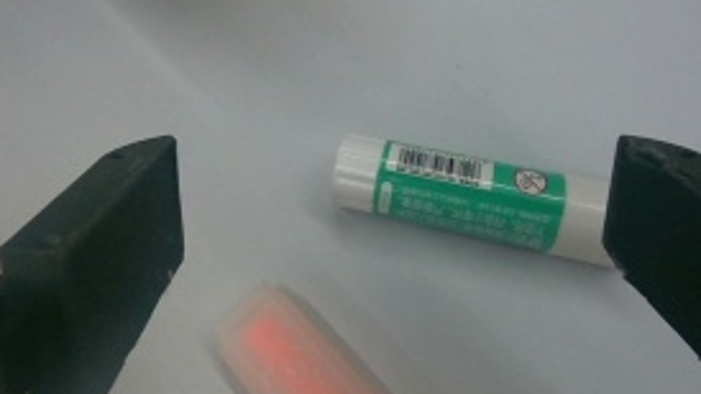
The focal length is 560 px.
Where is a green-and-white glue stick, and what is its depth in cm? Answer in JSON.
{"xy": [500, 203], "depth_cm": 16.5}
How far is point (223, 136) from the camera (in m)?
0.208
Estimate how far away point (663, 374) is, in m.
0.163
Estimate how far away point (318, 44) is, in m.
0.224
